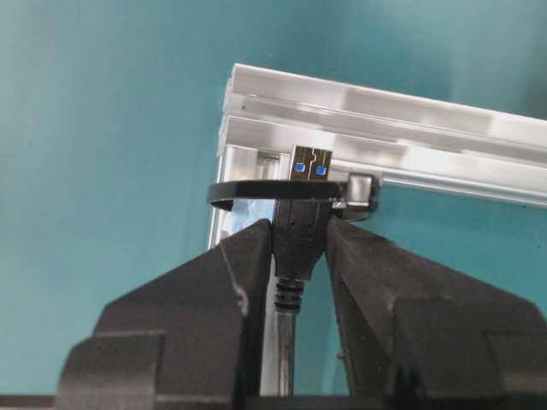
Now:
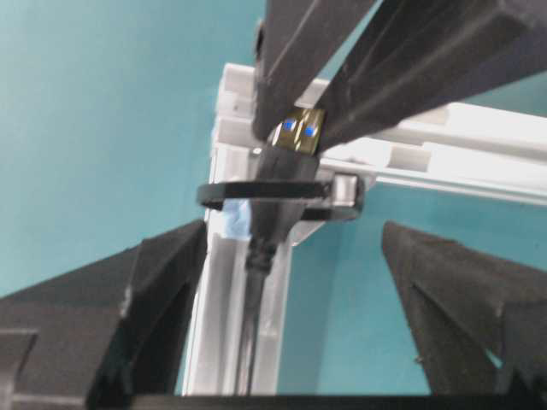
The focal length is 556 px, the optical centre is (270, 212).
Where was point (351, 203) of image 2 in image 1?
[366, 204]
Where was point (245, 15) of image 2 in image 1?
[252, 15]
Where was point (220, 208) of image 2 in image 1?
[229, 208]
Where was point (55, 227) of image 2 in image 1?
[61, 226]
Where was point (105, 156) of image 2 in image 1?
[111, 155]
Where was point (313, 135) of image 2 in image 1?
moved
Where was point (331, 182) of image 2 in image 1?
[346, 182]
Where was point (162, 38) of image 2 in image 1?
[169, 37]
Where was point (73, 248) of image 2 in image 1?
[79, 247]
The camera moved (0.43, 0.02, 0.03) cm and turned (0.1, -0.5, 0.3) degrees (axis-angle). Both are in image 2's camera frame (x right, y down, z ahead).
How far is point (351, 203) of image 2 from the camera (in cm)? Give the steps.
Match in image 1: (366, 204)
Lens distortion: small
Without the rotation = (366, 204) rotated by (-0.1, 0.5, -0.3) degrees = (371, 204)
Shift in x = 371 - 351 = 20 px
Pixels from centre = 371 - 270 = 101 px
Depth = (focal length * move right - pixels from centre * move ahead) / shift = (556 * 0.43 - 101 * 0.03) / 20 = (239.08 - 3.03) / 20 = 236.05 / 20 = 11.8 cm
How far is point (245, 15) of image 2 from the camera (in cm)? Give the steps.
Match in image 1: (252, 15)
Lens distortion: small
Without the rotation = (252, 15) rotated by (-0.1, 0.5, -0.3) degrees = (256, 16)
Shift in x = 256 - 245 = 11 px
Pixels from centre = 256 - 270 = -14 px
Depth = (focal length * move right - pixels from centre * move ahead) / shift = (556 * 0.43 - (-14) * 0.03) / 11 = (239.08 - (-0.42)) / 11 = 239.5 / 11 = 21.8 cm
